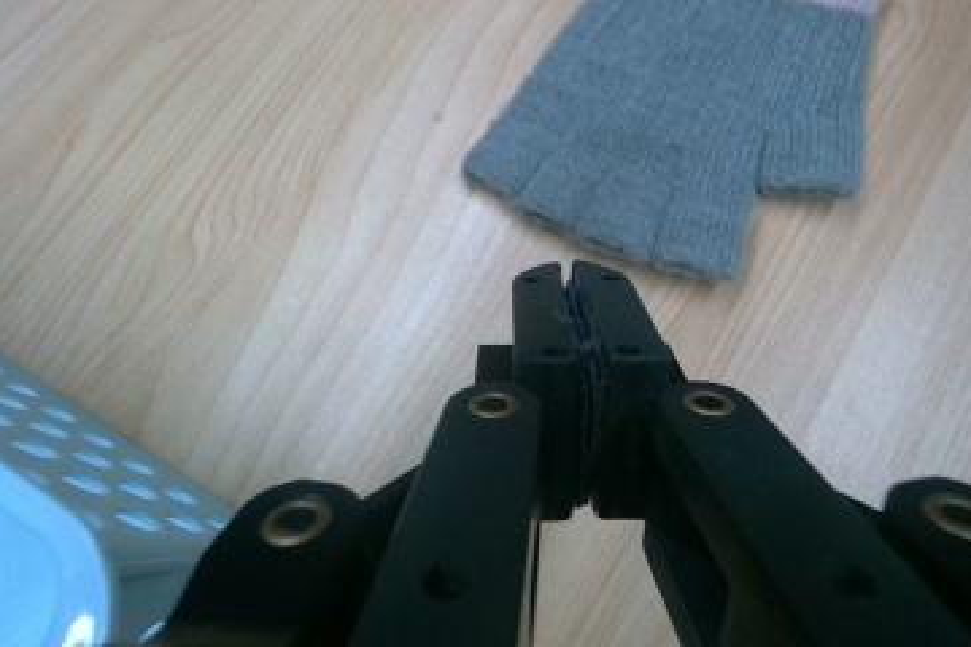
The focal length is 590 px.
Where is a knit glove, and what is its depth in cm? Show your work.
Pixel: (683, 111)
Edge pixels: (481, 138), (861, 138)
Size in pixels = 861 − 481 = 380 px
Real size ≈ 12.4 cm
Depth = focal length × real size / size in pixels = 590 × 12.4 / 380 = 19.3 cm
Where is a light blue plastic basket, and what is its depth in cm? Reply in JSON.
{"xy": [87, 529], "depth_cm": 8.7}
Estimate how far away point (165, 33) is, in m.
0.230
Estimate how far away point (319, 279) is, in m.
0.189
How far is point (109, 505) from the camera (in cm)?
11.1
